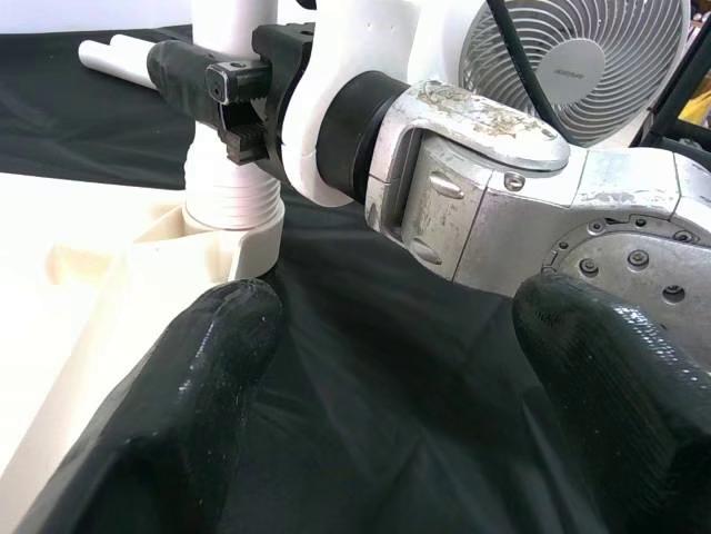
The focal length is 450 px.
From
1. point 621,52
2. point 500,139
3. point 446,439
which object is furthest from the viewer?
point 621,52

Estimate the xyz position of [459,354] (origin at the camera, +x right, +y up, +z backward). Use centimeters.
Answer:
(5.9, -5.3, -27.2)

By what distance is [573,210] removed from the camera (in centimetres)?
12.2

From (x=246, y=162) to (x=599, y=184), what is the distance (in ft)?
0.414

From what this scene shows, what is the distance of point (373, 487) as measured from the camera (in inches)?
7.90

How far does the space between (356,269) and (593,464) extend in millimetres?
242

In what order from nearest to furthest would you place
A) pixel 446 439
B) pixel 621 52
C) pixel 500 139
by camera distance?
pixel 500 139, pixel 446 439, pixel 621 52

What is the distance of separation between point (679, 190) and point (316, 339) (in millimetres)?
191

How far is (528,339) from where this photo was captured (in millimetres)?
96

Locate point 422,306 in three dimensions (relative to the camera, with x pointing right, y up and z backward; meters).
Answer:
(0.040, -0.026, -0.296)

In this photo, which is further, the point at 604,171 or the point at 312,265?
the point at 312,265

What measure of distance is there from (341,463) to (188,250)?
131mm

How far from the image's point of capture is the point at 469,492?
0.207m

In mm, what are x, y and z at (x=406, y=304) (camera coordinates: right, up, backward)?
(29, -24, -295)

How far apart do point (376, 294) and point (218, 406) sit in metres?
0.234

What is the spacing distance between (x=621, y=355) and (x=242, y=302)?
0.211ft

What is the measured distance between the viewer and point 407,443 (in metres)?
0.221

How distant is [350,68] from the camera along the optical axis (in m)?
0.148

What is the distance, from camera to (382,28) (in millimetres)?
149

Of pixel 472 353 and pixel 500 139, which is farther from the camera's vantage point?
pixel 472 353

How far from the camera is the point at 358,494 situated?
19.7 centimetres

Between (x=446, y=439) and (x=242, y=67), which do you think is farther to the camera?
(x=446, y=439)

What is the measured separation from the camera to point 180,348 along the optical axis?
2.64 inches
